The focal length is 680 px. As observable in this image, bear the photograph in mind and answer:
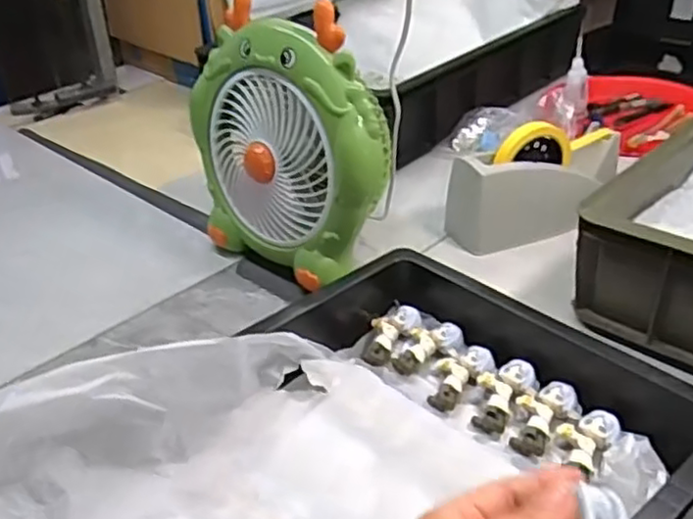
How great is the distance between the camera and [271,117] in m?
0.64

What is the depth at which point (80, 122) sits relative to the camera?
1.14 meters

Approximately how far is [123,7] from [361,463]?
3.421 ft

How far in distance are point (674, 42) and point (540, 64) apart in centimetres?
118.2

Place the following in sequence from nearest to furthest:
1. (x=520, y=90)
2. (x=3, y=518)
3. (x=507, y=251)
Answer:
1. (x=3, y=518)
2. (x=507, y=251)
3. (x=520, y=90)

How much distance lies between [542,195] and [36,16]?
1.58m

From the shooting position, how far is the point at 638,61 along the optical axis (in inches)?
82.84

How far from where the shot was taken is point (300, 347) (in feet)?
1.70

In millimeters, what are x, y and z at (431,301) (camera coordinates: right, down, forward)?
(73, 36, 588)

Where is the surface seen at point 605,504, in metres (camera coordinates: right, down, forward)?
(0.111, 0.106, 0.293)

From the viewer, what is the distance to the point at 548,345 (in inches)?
21.47

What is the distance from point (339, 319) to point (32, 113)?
2.675 feet

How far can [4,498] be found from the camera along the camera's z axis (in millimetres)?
384

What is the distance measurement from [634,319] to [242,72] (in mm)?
420

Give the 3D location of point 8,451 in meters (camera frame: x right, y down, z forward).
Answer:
(-0.199, 0.114, 0.388)

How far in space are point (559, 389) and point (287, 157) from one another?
0.33 metres

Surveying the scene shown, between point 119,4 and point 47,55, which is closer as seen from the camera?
point 119,4

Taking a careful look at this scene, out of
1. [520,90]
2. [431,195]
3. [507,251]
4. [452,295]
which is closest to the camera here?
[452,295]

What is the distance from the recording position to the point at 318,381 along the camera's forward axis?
0.51m

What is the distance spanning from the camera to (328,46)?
58.9 centimetres

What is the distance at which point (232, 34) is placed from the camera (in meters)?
0.65

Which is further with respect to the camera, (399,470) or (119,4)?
(119,4)

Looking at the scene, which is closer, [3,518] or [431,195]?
[3,518]
